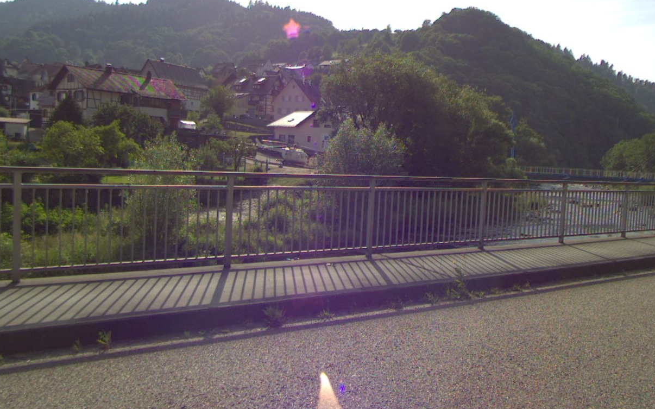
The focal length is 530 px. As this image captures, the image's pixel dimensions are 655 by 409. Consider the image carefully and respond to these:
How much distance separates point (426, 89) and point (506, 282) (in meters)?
52.1

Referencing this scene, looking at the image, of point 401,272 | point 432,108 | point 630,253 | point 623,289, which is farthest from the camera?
point 432,108

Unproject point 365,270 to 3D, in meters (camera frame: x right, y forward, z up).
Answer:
(0.48, 6.84, -0.80)

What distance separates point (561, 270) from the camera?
27.3 ft

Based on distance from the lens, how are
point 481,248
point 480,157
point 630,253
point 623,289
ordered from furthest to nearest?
point 480,157 → point 630,253 → point 481,248 → point 623,289

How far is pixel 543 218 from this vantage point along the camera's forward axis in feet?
34.9

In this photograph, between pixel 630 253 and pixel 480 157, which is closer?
pixel 630 253

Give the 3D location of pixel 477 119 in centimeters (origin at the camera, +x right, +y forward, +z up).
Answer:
(2084, 7415, 1130)

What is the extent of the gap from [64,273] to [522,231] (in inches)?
848

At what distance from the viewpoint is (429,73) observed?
2361 inches

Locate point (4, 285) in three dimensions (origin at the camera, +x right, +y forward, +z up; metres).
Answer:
(-13.58, 22.41, -3.25)

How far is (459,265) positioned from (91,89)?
70.1m

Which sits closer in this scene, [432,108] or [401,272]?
[401,272]

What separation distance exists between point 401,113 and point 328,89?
10298mm

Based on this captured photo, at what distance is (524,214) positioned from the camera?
10.2m

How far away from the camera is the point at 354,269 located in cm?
680

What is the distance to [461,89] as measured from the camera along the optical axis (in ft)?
236

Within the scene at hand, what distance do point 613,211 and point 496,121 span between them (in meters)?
58.8

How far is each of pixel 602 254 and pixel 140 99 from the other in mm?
72707

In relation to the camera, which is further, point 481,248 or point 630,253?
point 630,253

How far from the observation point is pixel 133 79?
7442cm

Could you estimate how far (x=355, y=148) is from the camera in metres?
42.6

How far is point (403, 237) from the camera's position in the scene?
338 inches
